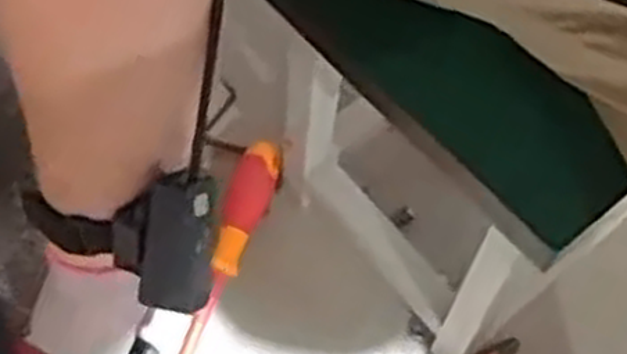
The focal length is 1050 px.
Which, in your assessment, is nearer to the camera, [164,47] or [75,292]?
[164,47]

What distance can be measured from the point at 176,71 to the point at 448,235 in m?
0.39

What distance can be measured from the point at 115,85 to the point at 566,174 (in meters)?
0.21

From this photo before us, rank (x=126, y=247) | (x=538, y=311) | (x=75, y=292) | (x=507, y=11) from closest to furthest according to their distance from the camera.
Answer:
1. (x=507, y=11)
2. (x=126, y=247)
3. (x=75, y=292)
4. (x=538, y=311)

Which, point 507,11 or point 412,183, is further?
point 412,183

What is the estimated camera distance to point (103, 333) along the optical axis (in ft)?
1.91

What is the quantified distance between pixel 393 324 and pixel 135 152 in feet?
1.28

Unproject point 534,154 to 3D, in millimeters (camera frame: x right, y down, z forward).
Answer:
(104, -10, 494)

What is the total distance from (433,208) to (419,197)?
1.4cm

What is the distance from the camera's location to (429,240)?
2.662ft

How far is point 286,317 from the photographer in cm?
81.5

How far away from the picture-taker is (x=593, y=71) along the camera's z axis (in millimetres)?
465

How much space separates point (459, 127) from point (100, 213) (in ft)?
0.62

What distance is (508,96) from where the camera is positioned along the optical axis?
0.49m

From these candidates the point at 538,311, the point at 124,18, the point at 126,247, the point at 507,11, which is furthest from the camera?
the point at 538,311

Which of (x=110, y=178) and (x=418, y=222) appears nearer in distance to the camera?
(x=110, y=178)

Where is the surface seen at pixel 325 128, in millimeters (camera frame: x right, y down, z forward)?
(8, -34, 736)

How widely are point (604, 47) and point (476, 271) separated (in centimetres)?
21.2

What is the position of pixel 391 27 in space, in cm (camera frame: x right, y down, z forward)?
(3.8, -7.2, 50.7)

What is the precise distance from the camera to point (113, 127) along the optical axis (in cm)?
48.5

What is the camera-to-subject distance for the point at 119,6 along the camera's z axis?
421 millimetres

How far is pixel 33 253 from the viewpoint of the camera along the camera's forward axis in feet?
2.58

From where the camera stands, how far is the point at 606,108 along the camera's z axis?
47.8 centimetres
